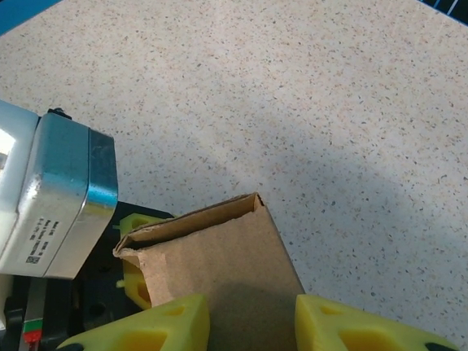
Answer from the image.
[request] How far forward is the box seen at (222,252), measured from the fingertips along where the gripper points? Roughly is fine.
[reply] 19 millimetres forward.
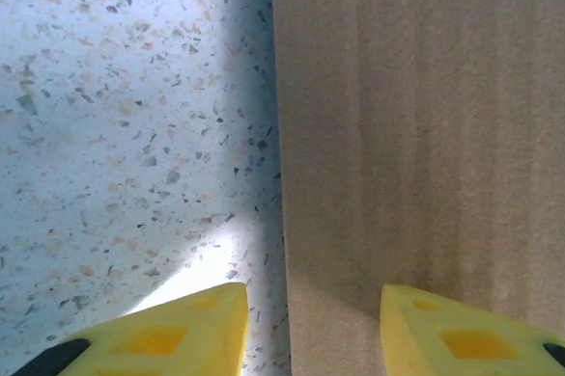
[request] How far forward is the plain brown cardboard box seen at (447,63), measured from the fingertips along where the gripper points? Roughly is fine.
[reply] 29 millimetres forward.
